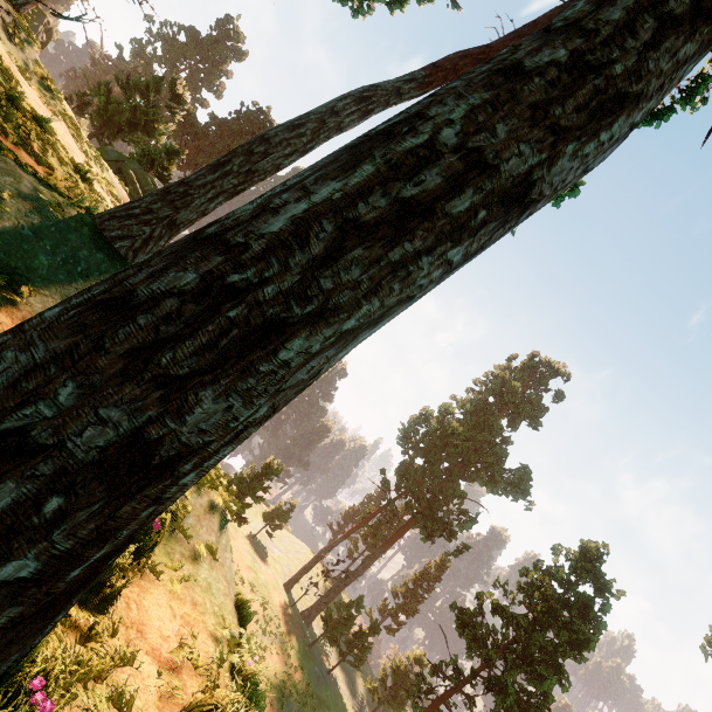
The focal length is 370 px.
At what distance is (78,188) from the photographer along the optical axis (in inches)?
371

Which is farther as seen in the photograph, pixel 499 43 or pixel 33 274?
pixel 499 43

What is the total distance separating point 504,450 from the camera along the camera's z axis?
126 feet

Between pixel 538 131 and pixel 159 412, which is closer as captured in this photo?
pixel 159 412

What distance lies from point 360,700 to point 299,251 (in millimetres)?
53048

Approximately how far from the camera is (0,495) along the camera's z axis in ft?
4.63

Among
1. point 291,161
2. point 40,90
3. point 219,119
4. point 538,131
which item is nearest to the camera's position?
point 538,131

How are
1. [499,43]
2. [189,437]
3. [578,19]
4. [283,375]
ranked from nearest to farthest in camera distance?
[189,437]
[283,375]
[578,19]
[499,43]

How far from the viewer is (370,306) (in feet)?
6.70

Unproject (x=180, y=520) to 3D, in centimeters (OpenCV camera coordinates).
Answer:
(-201, 188, 423)

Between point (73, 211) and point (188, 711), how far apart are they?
7063mm

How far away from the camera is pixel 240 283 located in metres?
1.71

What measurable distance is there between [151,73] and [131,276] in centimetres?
6934

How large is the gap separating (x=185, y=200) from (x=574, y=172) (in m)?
6.53

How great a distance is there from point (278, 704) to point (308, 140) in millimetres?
34195

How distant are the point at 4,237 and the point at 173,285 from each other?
17.1 feet

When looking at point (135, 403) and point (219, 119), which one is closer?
point (135, 403)

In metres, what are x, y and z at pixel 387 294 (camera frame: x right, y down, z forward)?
(0.17, -0.34, 2.07)

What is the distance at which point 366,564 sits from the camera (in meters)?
40.3

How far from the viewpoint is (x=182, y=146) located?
157ft

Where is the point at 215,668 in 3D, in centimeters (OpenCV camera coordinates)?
(-127, 281, 333)

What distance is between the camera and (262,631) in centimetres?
2927

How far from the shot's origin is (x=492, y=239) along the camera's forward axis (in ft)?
7.96
